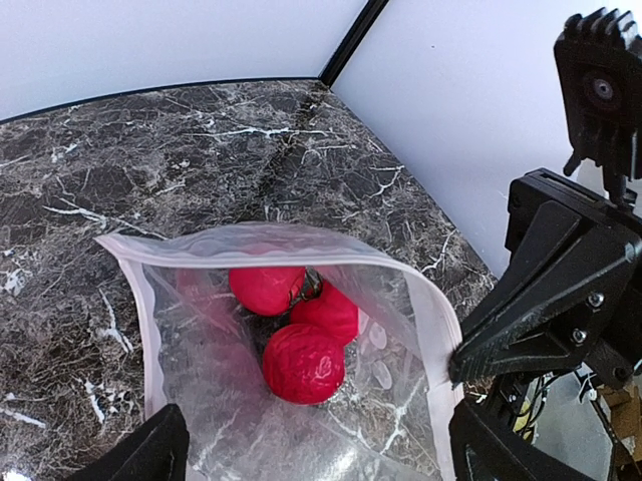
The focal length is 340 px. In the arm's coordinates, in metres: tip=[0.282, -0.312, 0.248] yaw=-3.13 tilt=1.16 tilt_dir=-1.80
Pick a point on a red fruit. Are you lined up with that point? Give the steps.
Red fruit: at (304, 368)
Spot straight below the gripper: (194, 450)
Error right in the image ≈ 0.068 m
Error up in the image ≈ 0.071 m
Image right, in the arm's axes = (cos(yaw), sin(yaw)) = (cos(-3.13), sin(-3.13)) = (-1.000, -0.012)
Image up, in the arm's axes = (-sin(yaw), cos(yaw)) = (0.012, -1.000)
Move = error right · image right + error up · image up = 0.068 · (-1.000, -0.012) + 0.071 · (0.012, -1.000) = (-0.067, -0.072) m
New position = tip + move = (0.282, -0.312) + (-0.067, -0.072) = (0.215, -0.384) m
Length of the move = √((-0.067)² + (-0.072)²) = 0.098 m
Lined up (within 0.02 m)? 0.098 ≥ 0.02, so no
